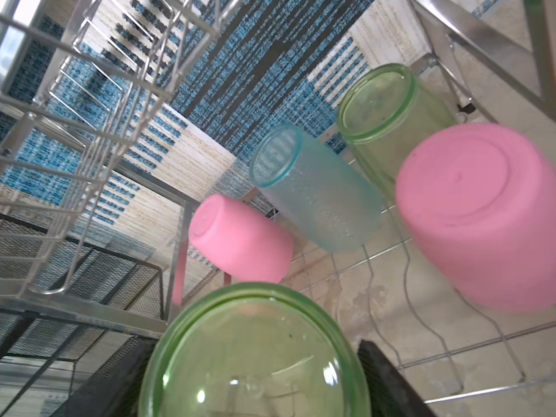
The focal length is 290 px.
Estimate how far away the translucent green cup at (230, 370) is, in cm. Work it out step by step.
Physical span ≈ 5.8 cm
Edge pixels: (145, 370), (362, 370)
Span in pixels = 362 - 145 = 217 px
Distance = focal length × physical span / span in pixels = 290 × 5.8 / 217 = 7.8 cm
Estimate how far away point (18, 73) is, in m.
0.308
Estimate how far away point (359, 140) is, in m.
0.217
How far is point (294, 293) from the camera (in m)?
0.088
